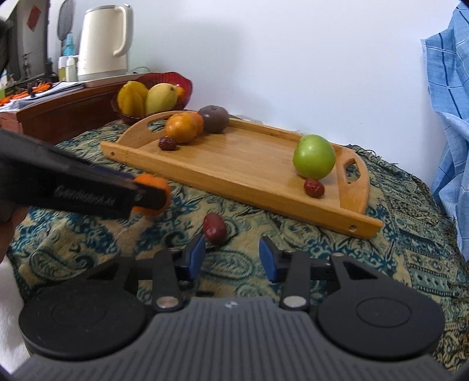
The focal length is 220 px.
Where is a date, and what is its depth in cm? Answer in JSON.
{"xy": [214, 228], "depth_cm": 18.0}
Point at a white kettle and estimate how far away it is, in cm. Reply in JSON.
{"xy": [102, 41], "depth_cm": 43.6}
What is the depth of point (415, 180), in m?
0.385
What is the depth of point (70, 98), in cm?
39.7
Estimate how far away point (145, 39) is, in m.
0.658
